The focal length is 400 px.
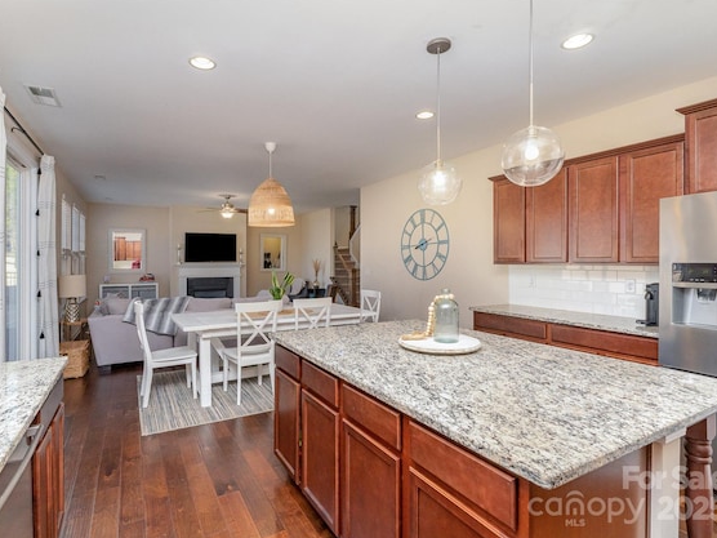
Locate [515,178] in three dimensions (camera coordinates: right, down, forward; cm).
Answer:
(85, -49, 222)

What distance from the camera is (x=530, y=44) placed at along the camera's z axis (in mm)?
2300

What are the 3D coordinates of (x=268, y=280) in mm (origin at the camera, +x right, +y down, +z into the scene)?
(-2419, 312, 10687)

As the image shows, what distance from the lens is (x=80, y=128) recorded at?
3575 millimetres

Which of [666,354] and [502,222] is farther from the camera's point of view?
[502,222]

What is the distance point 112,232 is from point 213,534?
8396 mm

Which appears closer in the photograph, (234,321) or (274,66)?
(274,66)

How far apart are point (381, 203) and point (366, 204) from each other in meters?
0.41

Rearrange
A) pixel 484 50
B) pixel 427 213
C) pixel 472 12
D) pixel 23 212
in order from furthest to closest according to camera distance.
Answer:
pixel 427 213 > pixel 23 212 > pixel 484 50 > pixel 472 12

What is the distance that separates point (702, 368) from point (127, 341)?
5434mm

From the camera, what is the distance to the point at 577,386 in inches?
60.0

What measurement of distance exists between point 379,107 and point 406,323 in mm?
1731

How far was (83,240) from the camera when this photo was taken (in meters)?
7.25

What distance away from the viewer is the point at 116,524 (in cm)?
209

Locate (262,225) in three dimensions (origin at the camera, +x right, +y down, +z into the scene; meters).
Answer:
(-1.00, -0.45, 4.11)

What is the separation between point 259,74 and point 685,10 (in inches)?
92.9

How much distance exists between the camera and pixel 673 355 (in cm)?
259

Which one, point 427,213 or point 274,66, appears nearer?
point 274,66

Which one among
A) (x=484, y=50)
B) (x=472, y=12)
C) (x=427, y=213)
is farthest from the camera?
(x=427, y=213)

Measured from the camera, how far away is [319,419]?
6.63 feet

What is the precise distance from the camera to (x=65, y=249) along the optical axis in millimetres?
5343

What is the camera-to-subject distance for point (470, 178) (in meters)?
4.77

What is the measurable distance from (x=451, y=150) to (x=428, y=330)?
2908 mm
